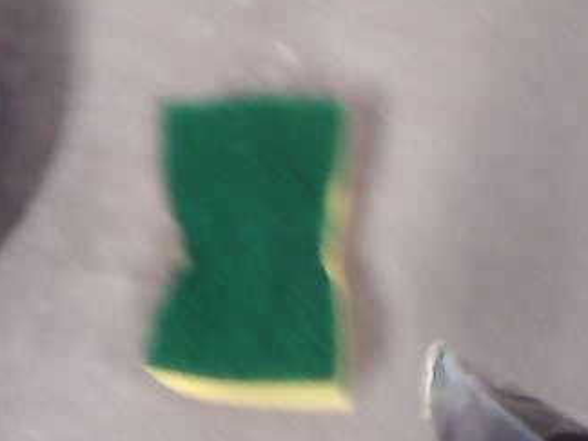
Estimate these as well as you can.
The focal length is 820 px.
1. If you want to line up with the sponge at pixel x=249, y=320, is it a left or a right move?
I'd say right.
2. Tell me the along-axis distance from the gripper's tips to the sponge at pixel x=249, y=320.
About 4.5 in, forward only.
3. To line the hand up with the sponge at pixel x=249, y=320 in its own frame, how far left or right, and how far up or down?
The gripper should go 0.5 in to the right and 2.2 in down.
